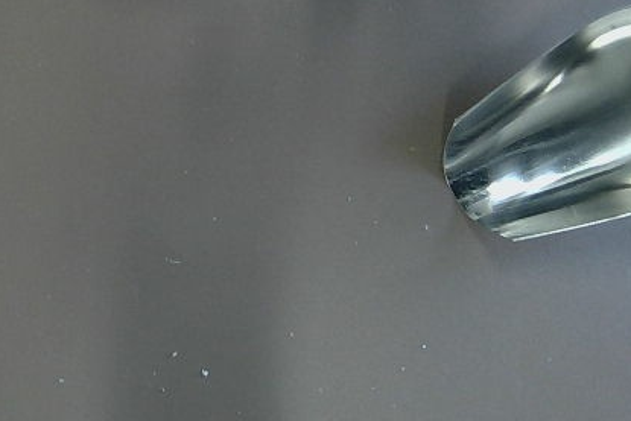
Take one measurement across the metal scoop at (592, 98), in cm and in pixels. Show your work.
True size ≈ 9.8 cm
Edges: (577, 32), (620, 217)
Size in the image = sqrt((620 - 577)^2 + (217 - 32)^2) = 190 px
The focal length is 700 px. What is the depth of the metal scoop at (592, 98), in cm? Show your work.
Distance from the camera = focal length * true size / size in the image = 700 * 9.8 / 190 = 36.1 cm
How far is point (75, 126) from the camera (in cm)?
39.8
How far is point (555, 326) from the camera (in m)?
0.370
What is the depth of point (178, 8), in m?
0.399
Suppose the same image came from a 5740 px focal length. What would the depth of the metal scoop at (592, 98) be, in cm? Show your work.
Distance from the camera = focal length * true size / size in the image = 5740 * 9.8 / 190 = 296.1 cm
